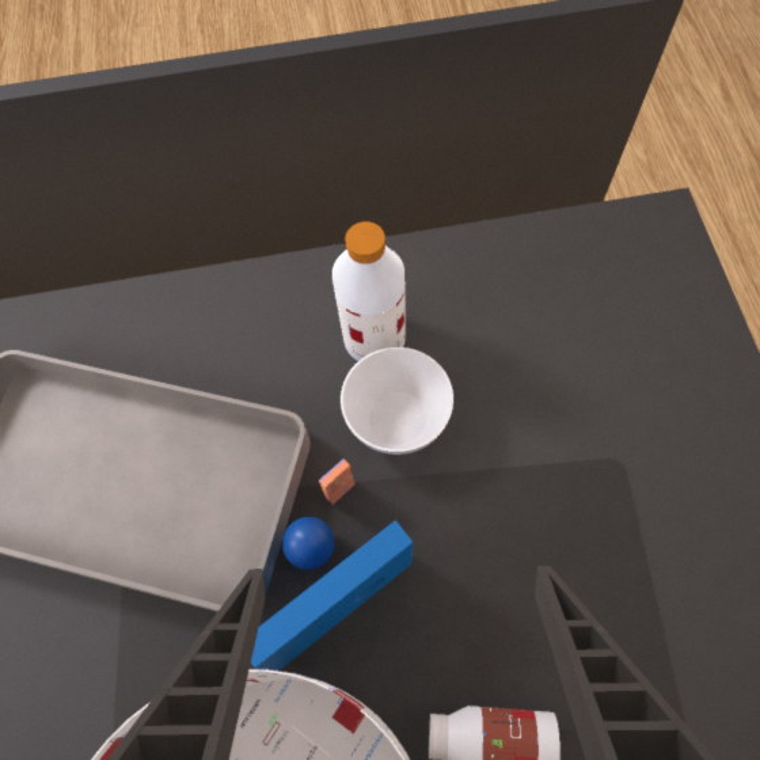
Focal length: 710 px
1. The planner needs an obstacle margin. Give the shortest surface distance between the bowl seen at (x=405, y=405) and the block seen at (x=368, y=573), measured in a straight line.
Approx. 2.7in
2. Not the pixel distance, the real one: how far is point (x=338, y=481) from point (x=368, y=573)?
Approx. 3.9in
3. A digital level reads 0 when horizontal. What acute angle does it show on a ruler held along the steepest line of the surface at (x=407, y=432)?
Approx. 1°
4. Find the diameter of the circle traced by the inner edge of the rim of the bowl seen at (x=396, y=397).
Approx. 3.7in
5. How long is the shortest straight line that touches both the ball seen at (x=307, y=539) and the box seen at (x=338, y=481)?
Approx. 0.8in
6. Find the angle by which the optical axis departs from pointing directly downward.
Approx. 24°
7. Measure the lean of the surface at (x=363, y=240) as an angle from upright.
Approx. 90°
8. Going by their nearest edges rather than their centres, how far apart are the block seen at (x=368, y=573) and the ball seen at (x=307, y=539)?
Approx. 0.9in
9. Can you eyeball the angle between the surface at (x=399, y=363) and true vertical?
Approx. 19°
